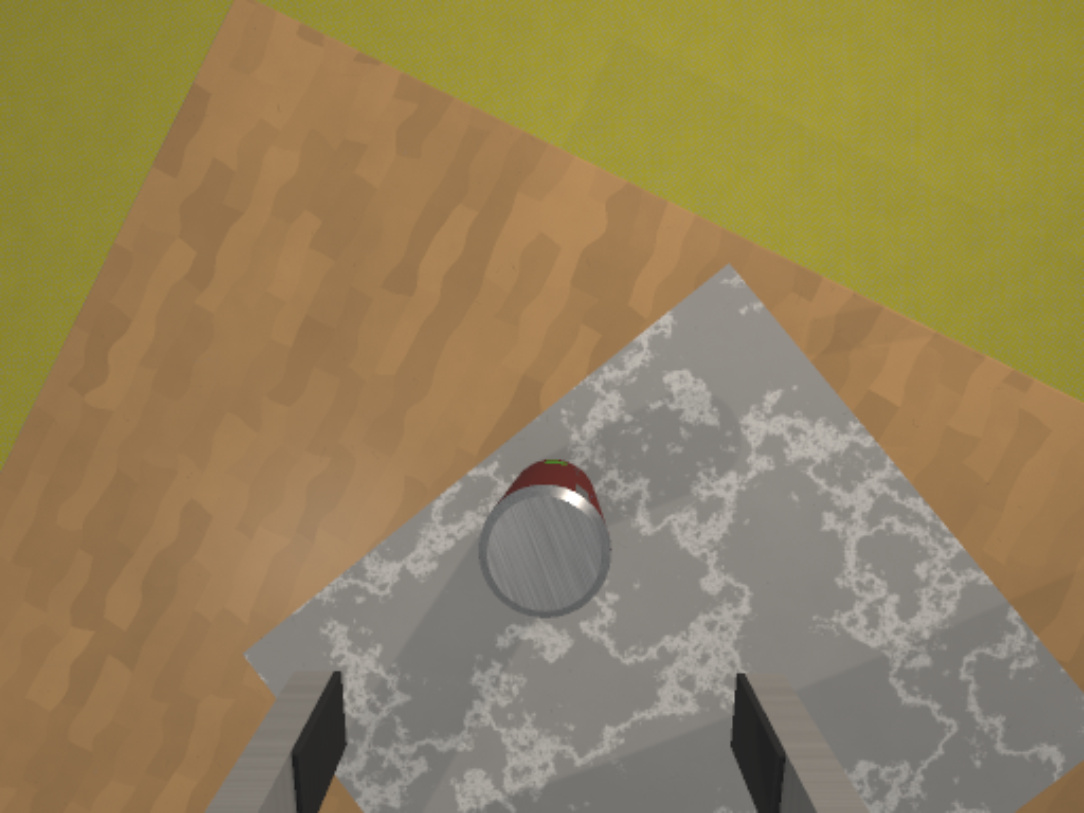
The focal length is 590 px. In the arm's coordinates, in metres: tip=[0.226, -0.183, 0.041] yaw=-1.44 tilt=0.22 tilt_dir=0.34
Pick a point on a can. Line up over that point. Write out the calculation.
Can: at (547, 543)
Where the gripper would land: (555, 542)
Offset right in the picture: about -0.003 m
Offset up in the picture: about -0.001 m
Picture right, in the arm's axes = (cos(yaw), sin(yaw)) = (cos(-1.44), sin(-1.44)) = (0.130, -0.991)
Picture up, in the arm's axes = (-sin(yaw), cos(yaw)) = (0.991, 0.130)
Move = offset right * picture right + offset up * picture up = -0.003 * (0.130, -0.991) + (-0.001) * (0.991, 0.130) = (-0.001, 0.003) m
New position = tip + move = (0.226, -0.183) + (-0.001, 0.003) = (0.225, -0.180) m
Length of the move = sqrt((-0.001)^2 + 0.003^2) = 0.003 m
Lined up to begin with (within 0.02 m)? 0.003 < 0.02, so yes
